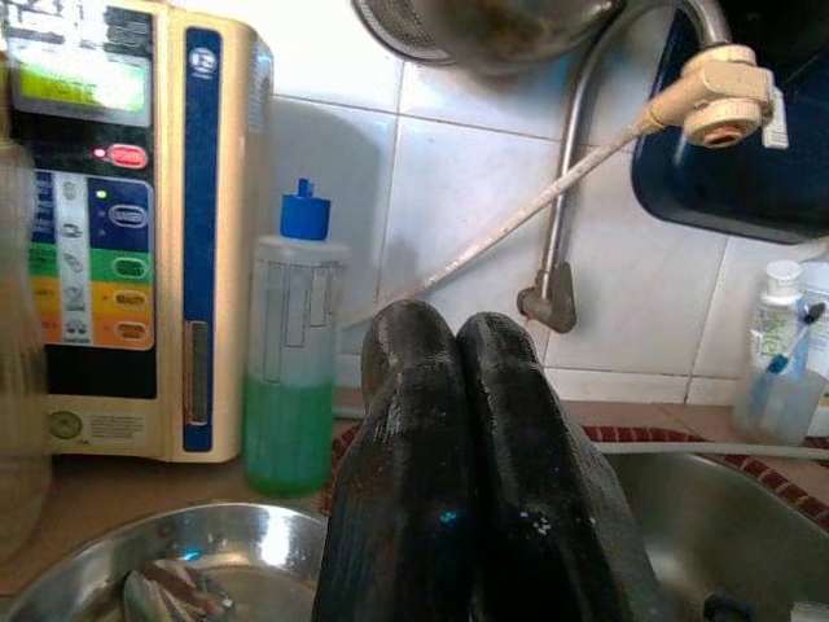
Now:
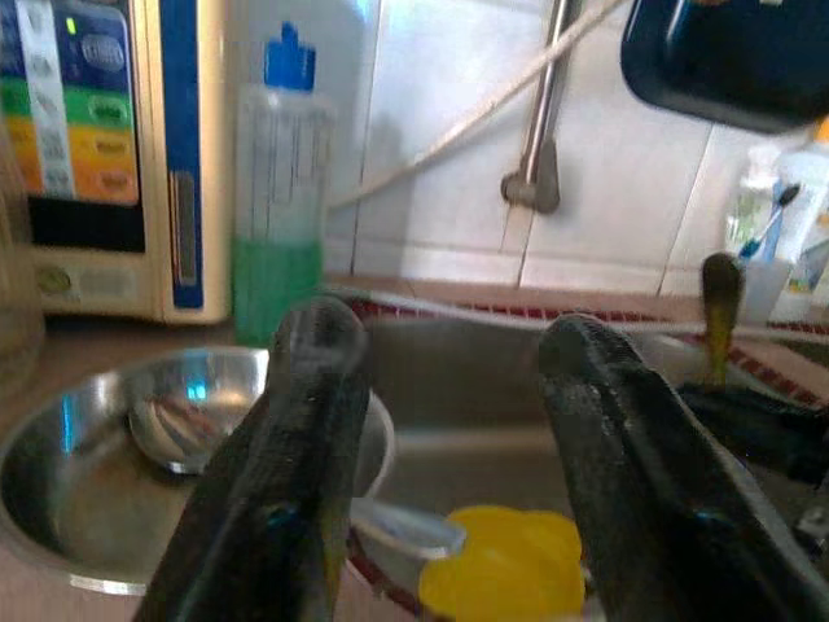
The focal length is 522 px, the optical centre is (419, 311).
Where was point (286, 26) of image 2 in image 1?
[303, 180]
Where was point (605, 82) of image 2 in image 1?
[618, 200]
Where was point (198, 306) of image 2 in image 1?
[207, 446]
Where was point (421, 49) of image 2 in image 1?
[436, 176]
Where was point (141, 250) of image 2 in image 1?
[153, 395]
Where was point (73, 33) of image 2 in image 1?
[102, 199]
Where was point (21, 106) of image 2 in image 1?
[48, 266]
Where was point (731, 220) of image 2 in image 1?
[755, 333]
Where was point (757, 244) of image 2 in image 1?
[785, 359]
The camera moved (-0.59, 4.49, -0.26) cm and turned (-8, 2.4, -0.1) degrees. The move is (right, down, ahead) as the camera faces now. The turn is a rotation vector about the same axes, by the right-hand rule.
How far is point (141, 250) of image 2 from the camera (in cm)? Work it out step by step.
Same point in image 1: (153, 395)
Lens distortion: small
With the camera's turn undone = (153, 395) rotated by (8, -2.4, 0.1) degrees = (128, 322)
Shift in y = 322 - 250 = 72 px
Pixels from centre = 322 - 311 = 11 px
Depth = (focal length * move down - pixels from centre * move ahead) / shift = (522 * 4.49 - 11 * (-0.26)) / 72 = (2343.78 - (-2.86)) / 72 = 2346.64 / 72 = 32.6 cm
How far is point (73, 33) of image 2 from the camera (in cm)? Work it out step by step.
Same point in image 1: (102, 199)
Lens distortion: small
With the camera's turn undone = (102, 199) rotated by (8, -2.4, 0.1) degrees = (57, 115)
Shift in y = 115 - 33 = 82 px
Pixels from centre = 115 - 311 = -196 px
Depth = (focal length * move down - pixels from centre * move ahead) / shift = (522 * 4.49 - (-196) * (-0.26)) / 82 = (2343.78 - 50.96) / 82 = 2292.82 / 82 = 28.0 cm
